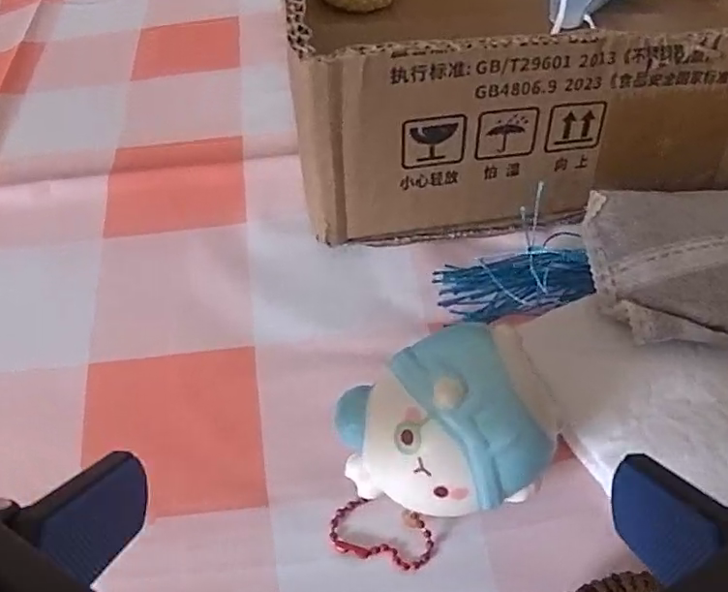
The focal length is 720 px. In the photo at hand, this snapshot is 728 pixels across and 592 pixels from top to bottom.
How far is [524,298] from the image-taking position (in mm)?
236

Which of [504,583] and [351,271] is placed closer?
[504,583]

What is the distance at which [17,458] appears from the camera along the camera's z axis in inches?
7.79

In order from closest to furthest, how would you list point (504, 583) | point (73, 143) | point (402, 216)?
point (504, 583)
point (402, 216)
point (73, 143)

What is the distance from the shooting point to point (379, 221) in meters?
0.244

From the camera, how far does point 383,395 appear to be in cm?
17.2

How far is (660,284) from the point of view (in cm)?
21.1

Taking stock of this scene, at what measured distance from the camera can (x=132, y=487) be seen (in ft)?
0.411

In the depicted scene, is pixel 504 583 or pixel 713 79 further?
pixel 713 79

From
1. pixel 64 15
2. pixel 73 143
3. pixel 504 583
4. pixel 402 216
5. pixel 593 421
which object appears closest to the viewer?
pixel 504 583

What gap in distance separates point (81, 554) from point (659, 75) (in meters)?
0.212

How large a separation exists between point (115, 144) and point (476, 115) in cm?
16.2

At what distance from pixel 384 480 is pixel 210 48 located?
0.259 metres

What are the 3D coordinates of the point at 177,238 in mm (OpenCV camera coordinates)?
(-68, -21, 259)

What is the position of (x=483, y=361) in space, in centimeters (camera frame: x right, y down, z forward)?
(2.7, 1.5, 16.5)

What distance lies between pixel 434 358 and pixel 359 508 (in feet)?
0.168

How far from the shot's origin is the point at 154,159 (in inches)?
11.38

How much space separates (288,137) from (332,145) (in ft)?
0.287

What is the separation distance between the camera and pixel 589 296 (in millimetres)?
235

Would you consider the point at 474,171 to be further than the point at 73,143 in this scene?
No

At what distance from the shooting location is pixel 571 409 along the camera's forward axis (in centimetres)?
20.1

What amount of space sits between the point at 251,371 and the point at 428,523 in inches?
2.86

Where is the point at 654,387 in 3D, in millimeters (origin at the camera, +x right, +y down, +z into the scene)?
(87, 27, 203)
